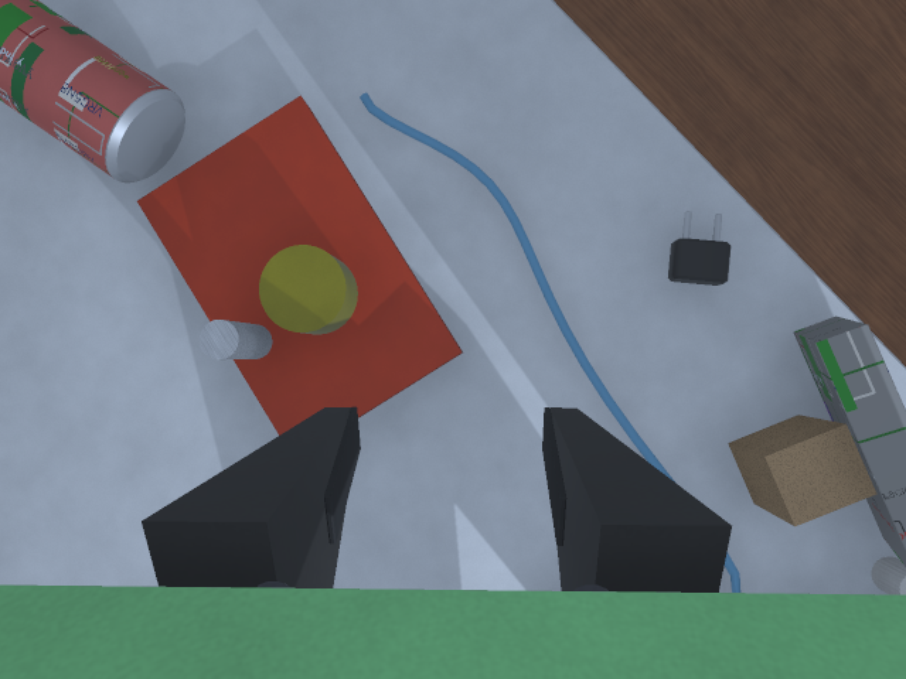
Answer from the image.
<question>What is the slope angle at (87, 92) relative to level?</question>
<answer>4 degrees</answer>
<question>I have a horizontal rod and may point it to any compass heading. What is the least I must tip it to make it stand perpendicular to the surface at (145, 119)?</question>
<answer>1 degree</answer>
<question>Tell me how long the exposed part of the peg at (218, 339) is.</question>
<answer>5.9 centimeters</answer>
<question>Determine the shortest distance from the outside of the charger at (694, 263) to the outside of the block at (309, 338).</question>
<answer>14.0 centimeters</answer>
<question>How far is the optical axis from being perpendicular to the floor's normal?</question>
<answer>87 degrees</answer>
